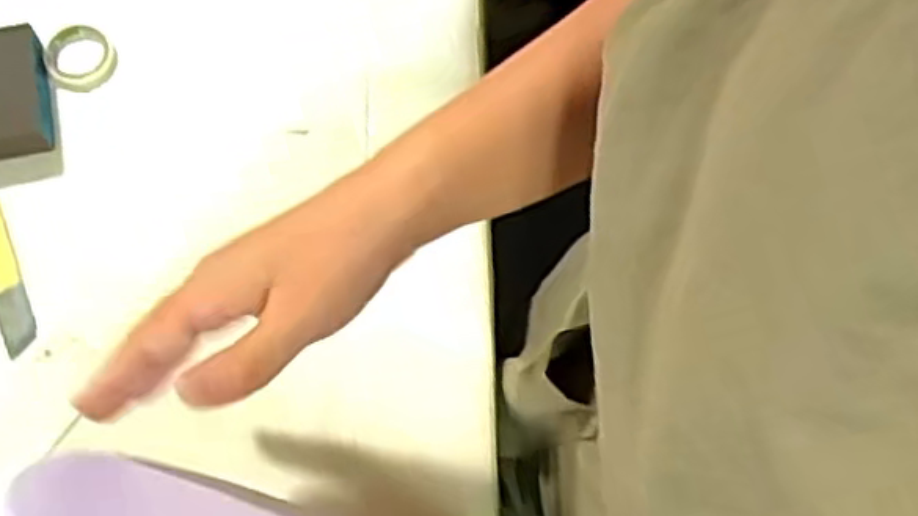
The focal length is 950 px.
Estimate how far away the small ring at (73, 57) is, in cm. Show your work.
Edge pixels: (44, 58), (118, 58)
True size: about 4.3 cm
Apparent size = 118 - 44 = 74 px
Distance = focal length * true size / apparent size = 950 * 4.3 / 74 = 55.2 cm
